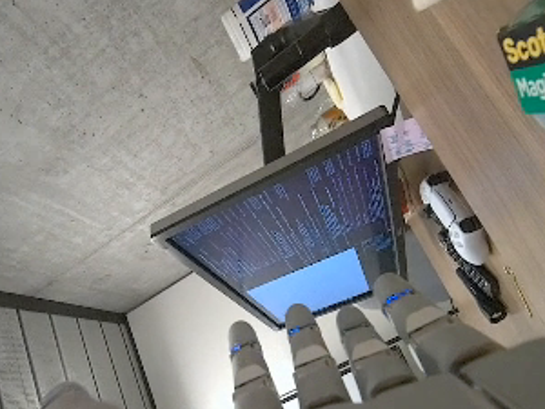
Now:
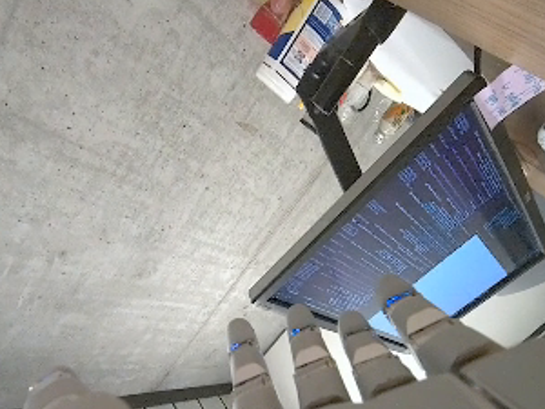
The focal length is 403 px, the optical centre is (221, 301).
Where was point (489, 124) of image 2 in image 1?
[387, 158]
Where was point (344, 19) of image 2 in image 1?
[314, 5]
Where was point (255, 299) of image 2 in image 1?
[154, 234]
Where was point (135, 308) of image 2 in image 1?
[33, 203]
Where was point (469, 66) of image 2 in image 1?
[390, 101]
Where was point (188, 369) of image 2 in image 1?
[73, 285]
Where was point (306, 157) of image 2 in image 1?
[246, 121]
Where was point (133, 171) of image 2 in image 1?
[68, 58]
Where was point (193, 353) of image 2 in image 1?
[83, 271]
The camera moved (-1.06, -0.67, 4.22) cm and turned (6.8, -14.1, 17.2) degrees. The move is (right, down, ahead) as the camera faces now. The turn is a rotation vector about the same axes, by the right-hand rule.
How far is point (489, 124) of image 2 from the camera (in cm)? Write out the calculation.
In image 1: (387, 158)
Lens distortion: small, but non-square pixels can throw off triangulation
Depth ≈ 49.4 cm
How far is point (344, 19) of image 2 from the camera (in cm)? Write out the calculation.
In image 1: (314, 5)
Lens distortion: small, but non-square pixels can throw off triangulation
Depth ≈ 89.6 cm
